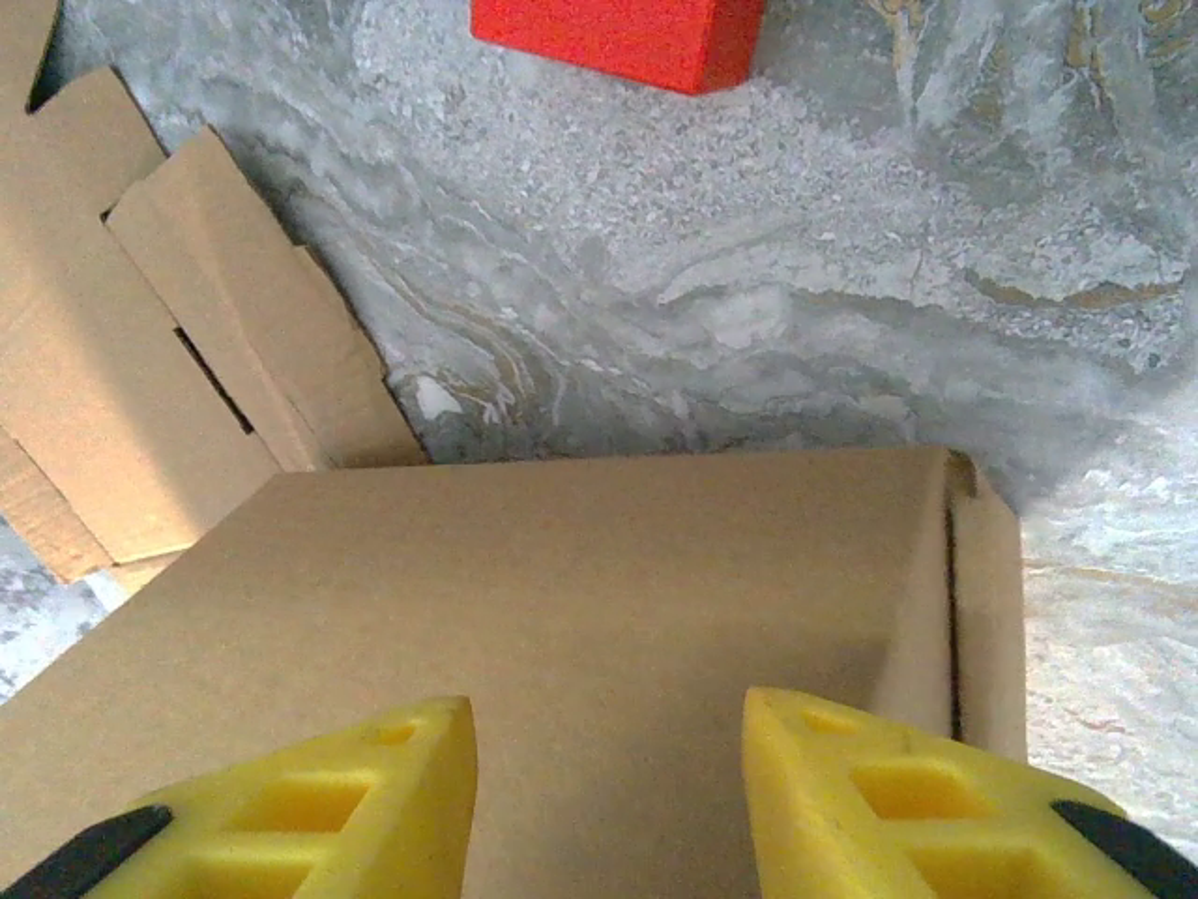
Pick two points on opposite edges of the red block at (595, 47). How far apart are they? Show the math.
Actual span ≈ 5.6 cm
Edge pixels: (506, 47), (755, 47)
Span in pixels = 755 − 506 = 249 px
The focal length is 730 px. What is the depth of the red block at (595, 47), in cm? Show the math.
Distance from the camera = focal length × actual span / span in pixels = 730 × 5.6 / 249 = 16.4 cm
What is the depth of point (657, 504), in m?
0.179
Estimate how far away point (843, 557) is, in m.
0.144
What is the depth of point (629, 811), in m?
0.110
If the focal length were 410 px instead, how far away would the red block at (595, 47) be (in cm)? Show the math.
Distance from the camera = focal length × actual span / span in pixels = 410 × 5.6 / 249 = 9.2 cm
